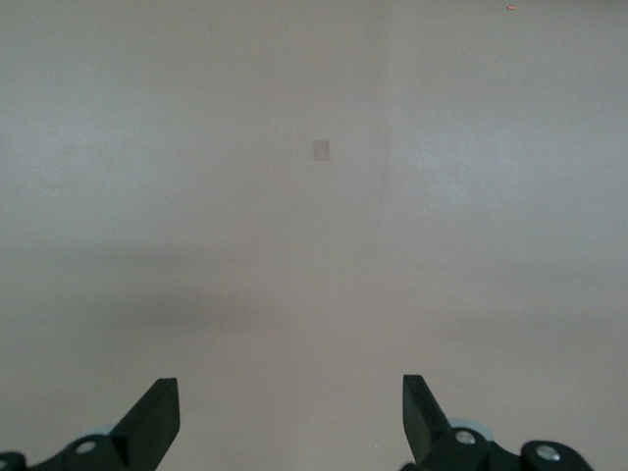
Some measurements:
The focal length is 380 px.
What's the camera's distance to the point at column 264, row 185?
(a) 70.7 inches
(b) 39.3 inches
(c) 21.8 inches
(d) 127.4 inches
(c)
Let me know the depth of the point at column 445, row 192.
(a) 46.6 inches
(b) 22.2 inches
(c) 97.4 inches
(b)
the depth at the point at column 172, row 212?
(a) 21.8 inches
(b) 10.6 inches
(a)
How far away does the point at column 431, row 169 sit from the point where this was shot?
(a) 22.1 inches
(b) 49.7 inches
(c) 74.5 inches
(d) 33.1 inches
(a)
